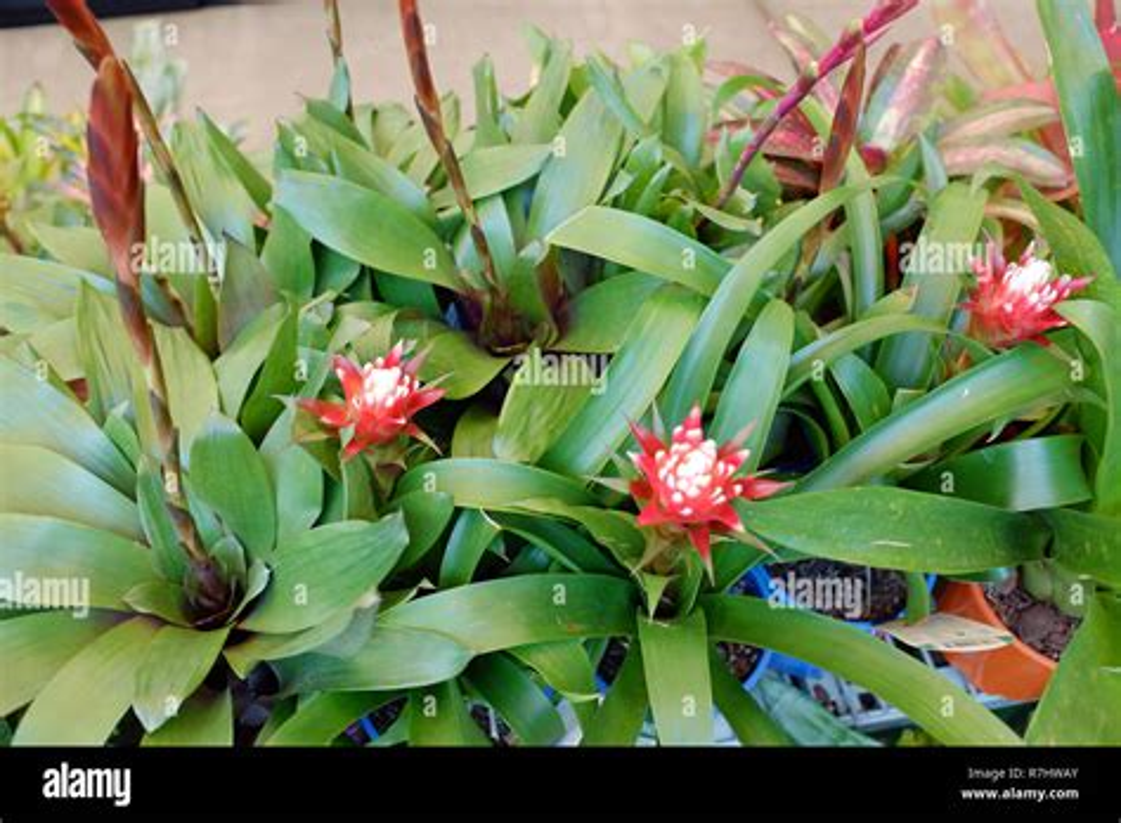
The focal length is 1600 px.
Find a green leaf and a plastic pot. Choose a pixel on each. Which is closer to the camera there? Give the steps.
Green leaf: pixel (859, 665), depth ≈ 98.4 cm
Plastic pot: pixel (807, 665), depth ≈ 108.7 cm
Compare the depths: 98.4 < 108.7
Closer to the camera: green leaf
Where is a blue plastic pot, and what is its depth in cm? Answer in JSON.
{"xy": [767, 656], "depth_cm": 107.7}
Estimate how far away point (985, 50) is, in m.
1.364
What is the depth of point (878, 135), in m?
1.267
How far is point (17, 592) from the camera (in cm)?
96.6
